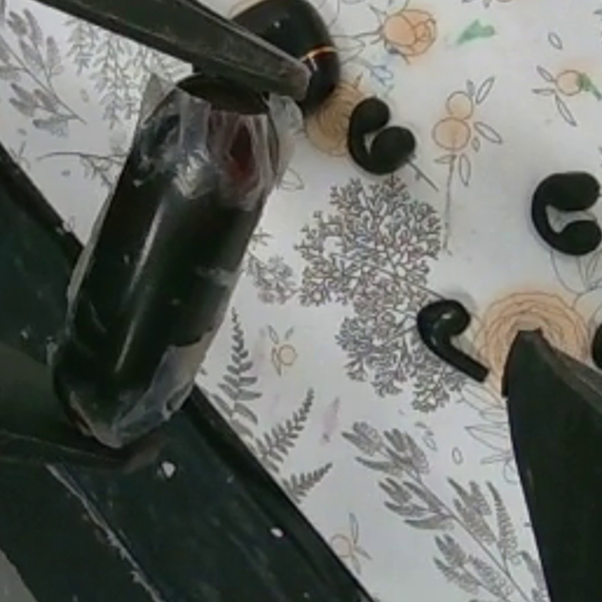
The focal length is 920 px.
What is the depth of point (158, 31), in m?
0.145
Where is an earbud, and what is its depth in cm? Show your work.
Position in the image: (563, 190)
Endpoints: (566, 174), (566, 254)
Span in pixels = 254 - 174 = 80 px
Actual span: about 2.6 cm
Depth = focal length * actual span / span in pixels = 920 * 2.6 / 80 = 29.9 cm
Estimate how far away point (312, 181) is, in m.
0.341
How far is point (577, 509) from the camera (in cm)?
11.4
